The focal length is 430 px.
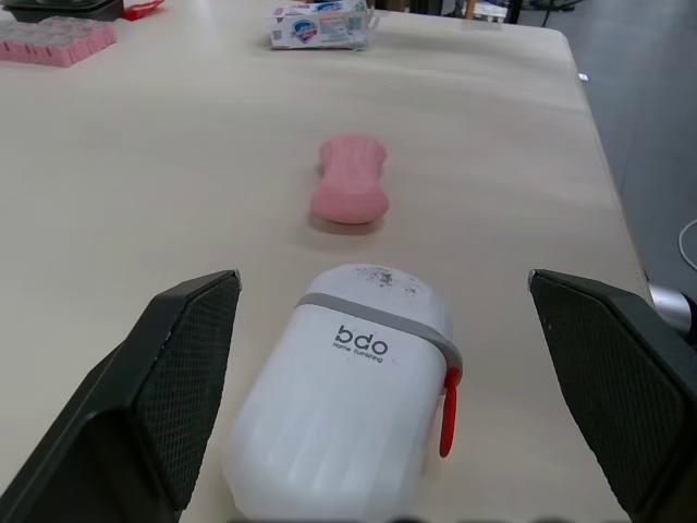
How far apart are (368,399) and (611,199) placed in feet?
0.78

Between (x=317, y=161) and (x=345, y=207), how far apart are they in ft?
0.25

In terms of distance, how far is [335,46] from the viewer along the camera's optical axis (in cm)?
49.3

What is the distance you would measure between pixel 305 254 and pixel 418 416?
11.8cm

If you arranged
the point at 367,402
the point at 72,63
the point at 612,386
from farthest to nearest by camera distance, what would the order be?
the point at 72,63 → the point at 367,402 → the point at 612,386

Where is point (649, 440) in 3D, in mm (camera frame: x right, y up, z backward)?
(44, -27, -62)

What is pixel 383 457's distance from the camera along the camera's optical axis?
128 millimetres

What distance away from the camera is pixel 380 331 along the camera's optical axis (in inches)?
6.29

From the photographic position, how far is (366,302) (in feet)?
0.56

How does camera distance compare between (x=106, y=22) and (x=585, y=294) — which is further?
(x=106, y=22)

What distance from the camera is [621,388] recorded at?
0.07m

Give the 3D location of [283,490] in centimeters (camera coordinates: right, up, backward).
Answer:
(-1.9, -6.5, -11.9)

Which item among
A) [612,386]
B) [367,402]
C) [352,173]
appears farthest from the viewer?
[352,173]

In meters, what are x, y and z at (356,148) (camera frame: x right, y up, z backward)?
(0.004, 0.073, -0.279)

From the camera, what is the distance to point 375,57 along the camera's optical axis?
477 millimetres

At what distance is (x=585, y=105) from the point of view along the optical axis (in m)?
0.40

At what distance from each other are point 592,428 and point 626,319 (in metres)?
0.02

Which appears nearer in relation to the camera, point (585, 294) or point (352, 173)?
point (585, 294)

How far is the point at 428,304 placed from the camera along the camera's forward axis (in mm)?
174

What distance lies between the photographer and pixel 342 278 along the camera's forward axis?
18.3cm

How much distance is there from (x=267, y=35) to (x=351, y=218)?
0.40 meters

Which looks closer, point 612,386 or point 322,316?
point 612,386

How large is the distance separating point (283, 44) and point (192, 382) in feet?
1.63
